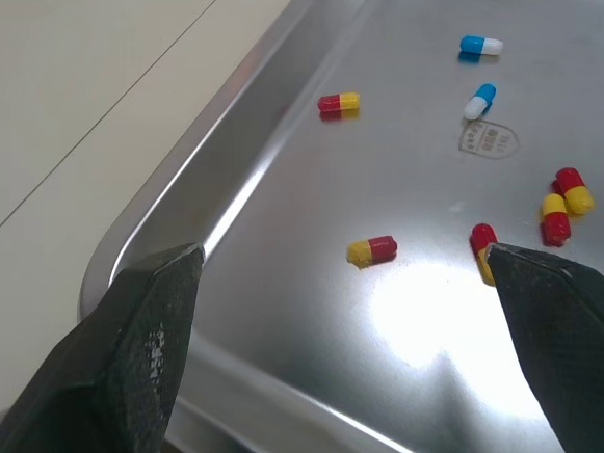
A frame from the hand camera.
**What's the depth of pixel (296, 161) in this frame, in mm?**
186mm.

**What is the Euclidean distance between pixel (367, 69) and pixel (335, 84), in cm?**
2.0cm.

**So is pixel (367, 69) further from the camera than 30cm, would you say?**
No.

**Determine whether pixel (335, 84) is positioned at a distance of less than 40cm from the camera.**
Yes.

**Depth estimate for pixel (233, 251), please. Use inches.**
6.5in.

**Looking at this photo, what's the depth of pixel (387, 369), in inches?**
5.3in.

